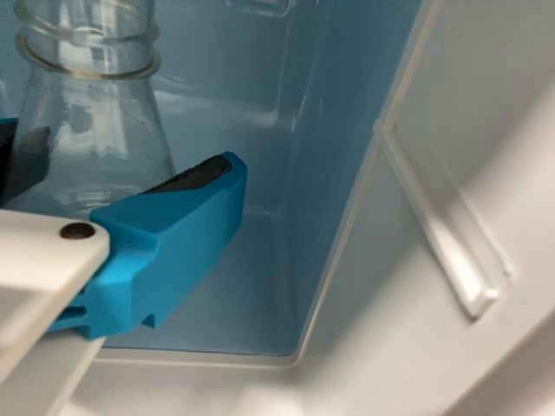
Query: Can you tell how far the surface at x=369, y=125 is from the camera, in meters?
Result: ~0.149 meters
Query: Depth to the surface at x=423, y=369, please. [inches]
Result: ~3.9 inches
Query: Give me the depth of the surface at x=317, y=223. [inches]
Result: ~8.3 inches
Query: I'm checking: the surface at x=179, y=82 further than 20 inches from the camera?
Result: no
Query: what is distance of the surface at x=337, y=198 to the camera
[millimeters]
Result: ~180 millimeters
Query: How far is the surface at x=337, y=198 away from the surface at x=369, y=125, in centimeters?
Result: ~4.3 centimeters
